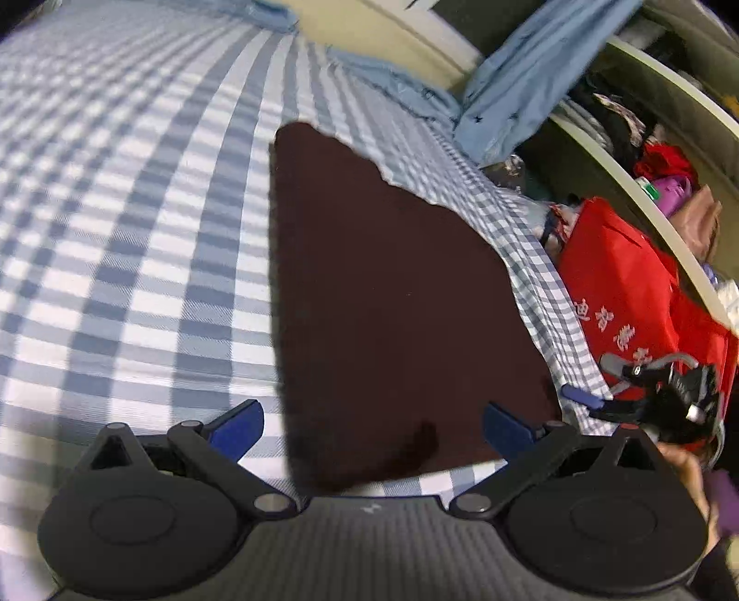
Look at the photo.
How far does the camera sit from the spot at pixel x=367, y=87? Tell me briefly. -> About 30.5 inches.
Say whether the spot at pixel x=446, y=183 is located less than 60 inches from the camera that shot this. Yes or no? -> Yes
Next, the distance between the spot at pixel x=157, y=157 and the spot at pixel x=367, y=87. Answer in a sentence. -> I'd say 30.6 inches.
